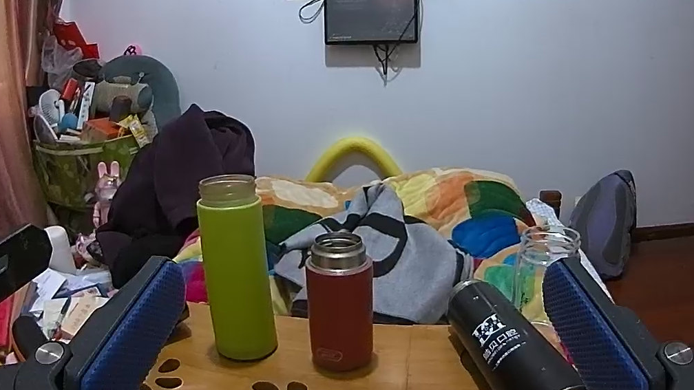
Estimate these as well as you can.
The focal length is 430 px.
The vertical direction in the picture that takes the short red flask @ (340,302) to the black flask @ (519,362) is down.
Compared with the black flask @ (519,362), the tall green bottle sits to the left in the photo.
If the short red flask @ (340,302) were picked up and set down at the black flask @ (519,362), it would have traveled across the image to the right.
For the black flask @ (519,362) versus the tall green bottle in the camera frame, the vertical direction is down.
